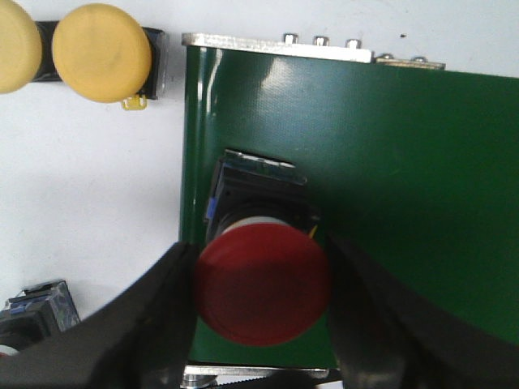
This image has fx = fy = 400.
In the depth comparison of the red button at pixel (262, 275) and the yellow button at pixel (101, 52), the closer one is the red button.
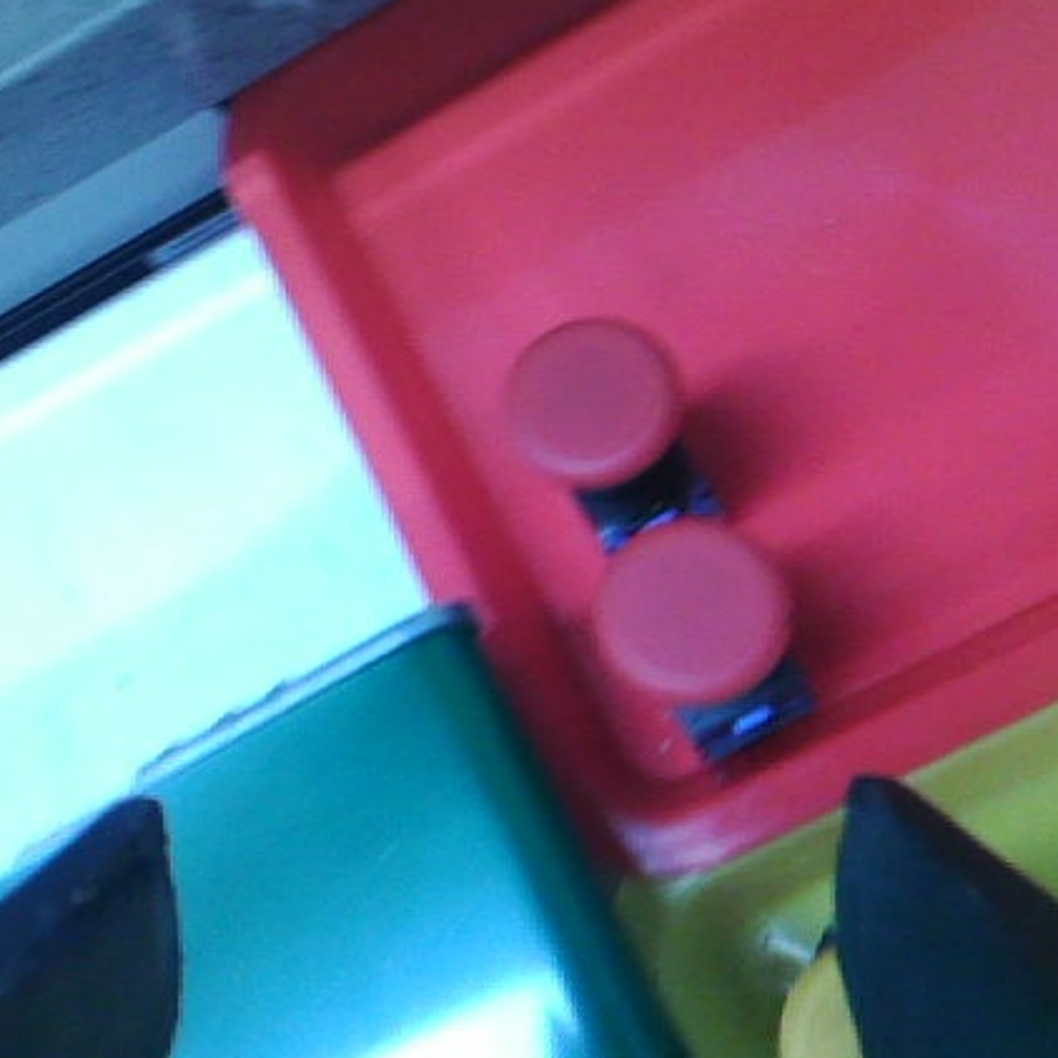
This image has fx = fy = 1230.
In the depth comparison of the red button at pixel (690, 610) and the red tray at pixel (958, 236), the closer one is the red button.
